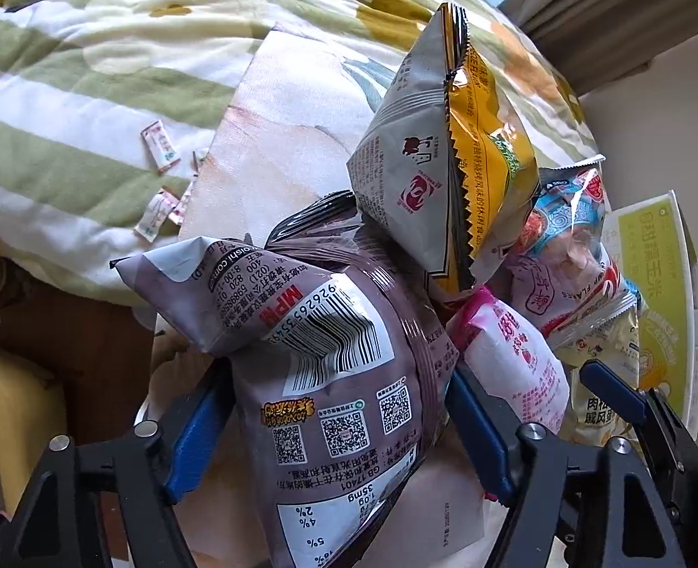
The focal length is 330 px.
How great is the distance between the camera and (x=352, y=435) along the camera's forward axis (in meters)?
0.07

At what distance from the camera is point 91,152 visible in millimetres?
261

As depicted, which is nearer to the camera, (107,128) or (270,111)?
(270,111)

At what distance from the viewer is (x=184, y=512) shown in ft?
0.34

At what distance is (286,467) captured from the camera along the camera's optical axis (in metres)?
0.07

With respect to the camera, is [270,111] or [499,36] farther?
[499,36]

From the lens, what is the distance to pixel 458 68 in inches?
3.03

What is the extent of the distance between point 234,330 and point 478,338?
0.292ft

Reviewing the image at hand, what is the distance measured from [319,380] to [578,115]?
49.97 inches

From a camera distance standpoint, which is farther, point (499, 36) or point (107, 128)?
point (499, 36)

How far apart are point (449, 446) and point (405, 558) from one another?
0.07 metres

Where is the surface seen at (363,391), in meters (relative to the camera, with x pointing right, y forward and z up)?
(0.003, 0.077, -0.026)

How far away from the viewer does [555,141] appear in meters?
0.70

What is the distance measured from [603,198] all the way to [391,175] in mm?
163

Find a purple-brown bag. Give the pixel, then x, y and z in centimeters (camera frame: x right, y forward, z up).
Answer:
(342, 379), at (-0.1, 7.6, -2.3)

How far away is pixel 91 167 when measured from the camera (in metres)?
0.26

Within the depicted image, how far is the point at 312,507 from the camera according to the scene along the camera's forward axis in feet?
0.23

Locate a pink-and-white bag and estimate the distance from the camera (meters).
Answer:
(514, 358), 0.120 meters

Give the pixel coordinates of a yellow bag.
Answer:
[493,164]

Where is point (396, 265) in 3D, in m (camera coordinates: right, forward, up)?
(0.014, 0.095, 0.005)
